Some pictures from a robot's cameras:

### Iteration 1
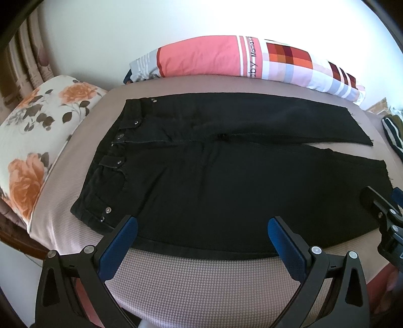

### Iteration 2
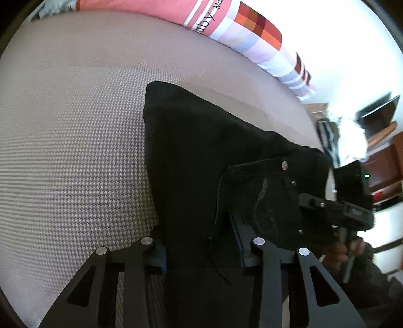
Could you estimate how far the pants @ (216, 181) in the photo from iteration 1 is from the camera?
234 mm

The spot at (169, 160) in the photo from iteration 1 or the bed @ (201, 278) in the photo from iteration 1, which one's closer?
the bed @ (201, 278) in the photo from iteration 1

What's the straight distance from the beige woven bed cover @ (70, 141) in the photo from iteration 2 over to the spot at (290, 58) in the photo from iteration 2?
567 mm

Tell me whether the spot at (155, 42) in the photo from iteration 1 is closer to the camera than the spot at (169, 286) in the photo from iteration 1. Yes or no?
no

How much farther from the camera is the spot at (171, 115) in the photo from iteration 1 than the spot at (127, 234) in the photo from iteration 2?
228 mm

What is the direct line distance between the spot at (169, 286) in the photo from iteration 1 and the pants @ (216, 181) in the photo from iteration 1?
165 mm

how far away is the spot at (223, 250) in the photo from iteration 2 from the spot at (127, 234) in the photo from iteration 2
78 mm

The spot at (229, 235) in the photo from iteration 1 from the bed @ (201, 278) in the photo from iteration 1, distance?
65 mm

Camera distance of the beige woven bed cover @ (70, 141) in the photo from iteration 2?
99 mm

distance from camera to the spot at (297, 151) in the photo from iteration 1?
256 mm

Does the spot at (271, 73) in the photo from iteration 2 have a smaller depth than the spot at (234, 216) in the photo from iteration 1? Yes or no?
no

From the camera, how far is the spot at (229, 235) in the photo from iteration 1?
187 mm

